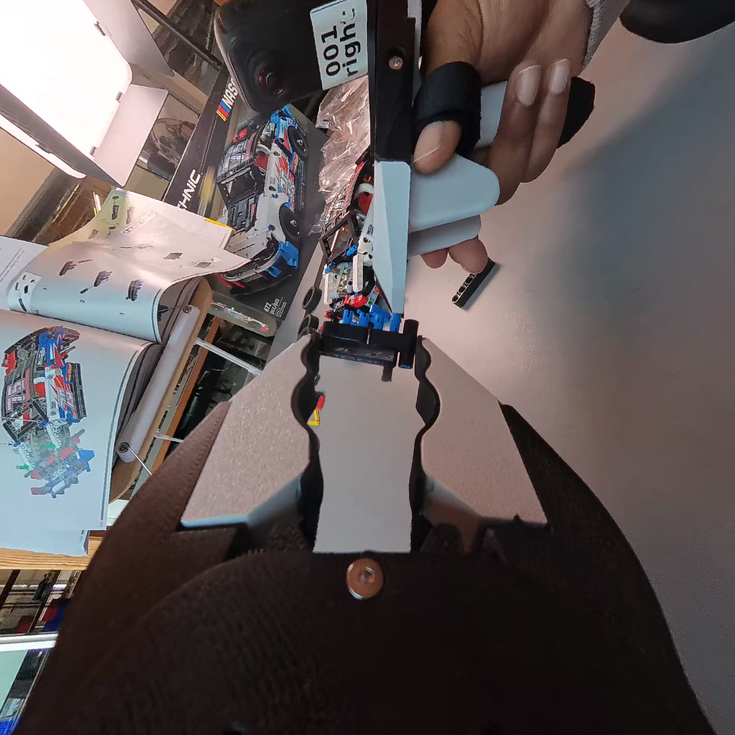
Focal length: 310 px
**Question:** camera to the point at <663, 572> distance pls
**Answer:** 10.6 cm

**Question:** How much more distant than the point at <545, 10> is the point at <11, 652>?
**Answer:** 256.7 cm

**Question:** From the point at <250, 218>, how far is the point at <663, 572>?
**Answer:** 67.0 cm

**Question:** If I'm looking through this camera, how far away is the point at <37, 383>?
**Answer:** 34.1 cm

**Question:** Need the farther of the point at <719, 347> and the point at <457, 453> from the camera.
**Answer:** the point at <719, 347>

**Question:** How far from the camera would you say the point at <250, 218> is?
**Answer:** 57.8 cm

